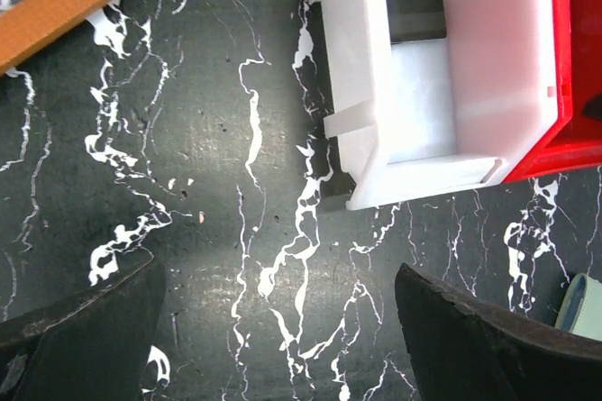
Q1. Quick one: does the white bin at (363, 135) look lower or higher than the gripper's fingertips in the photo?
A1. The white bin at (363, 135) is higher in the photo.

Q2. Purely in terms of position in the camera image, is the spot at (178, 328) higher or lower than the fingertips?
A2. In the camera image, the spot at (178, 328) appears lower than the fingertips.

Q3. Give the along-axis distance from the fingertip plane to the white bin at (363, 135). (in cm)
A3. Estimated 10.0 cm.

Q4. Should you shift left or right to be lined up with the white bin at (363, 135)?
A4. Should be right.

